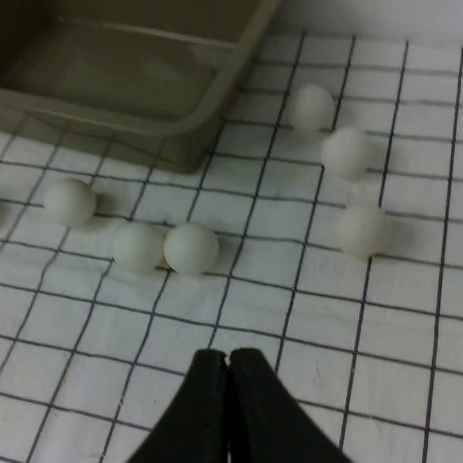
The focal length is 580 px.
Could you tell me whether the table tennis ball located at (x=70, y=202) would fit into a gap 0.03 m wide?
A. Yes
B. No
B.
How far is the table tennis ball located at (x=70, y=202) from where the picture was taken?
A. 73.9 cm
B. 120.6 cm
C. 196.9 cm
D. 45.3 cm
D.
